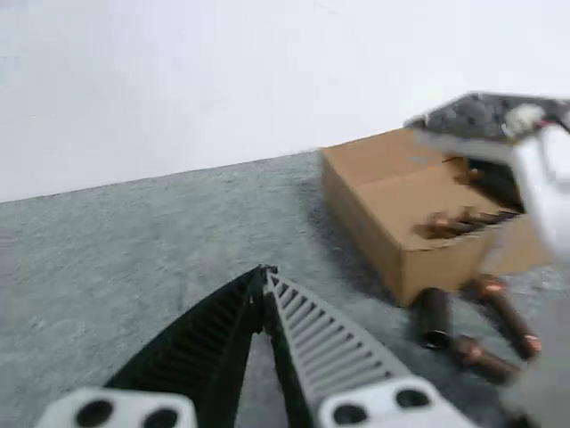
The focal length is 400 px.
(1) Would the sleeve at (434, 316) be farther from the viewpoint than the spot at (376, 389)?
Solution: yes
(2) If I'm looking through this camera, how far away is the box at (401, 205) (m)? A rough figure will do. Number only.
Solution: 0.35
(3) Give me the range from the camera to the spot at (160, 396). Use m. A rough figure will do. Number only.
Solution: 0.08
(4) is the spot at (173, 160) behind the spot at (359, 31) depth-wise
Solution: yes
(5) In this picture, how far from the camera is the spot at (358, 296) (m)? A rough figure will do. Number only.
Solution: 0.28
